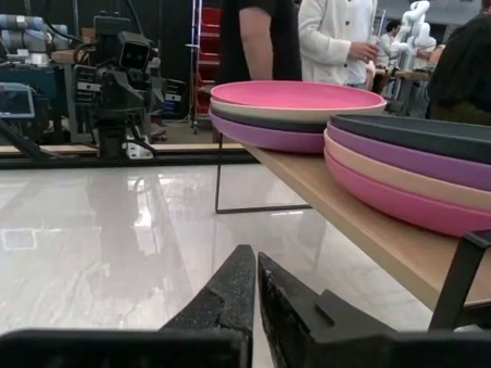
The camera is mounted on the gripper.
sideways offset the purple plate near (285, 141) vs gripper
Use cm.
Right: 5.5cm.
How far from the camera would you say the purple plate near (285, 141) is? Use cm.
33.5cm.
